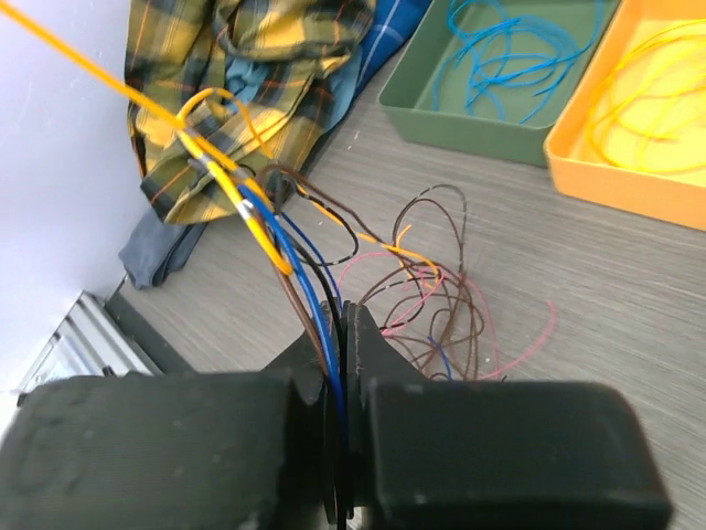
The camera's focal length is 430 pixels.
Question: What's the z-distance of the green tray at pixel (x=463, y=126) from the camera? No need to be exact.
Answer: About 0.39 meters.

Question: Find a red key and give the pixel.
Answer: I don't see any red key in this image.

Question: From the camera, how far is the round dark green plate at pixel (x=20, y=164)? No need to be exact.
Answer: I don't see the round dark green plate anywhere in the frame.

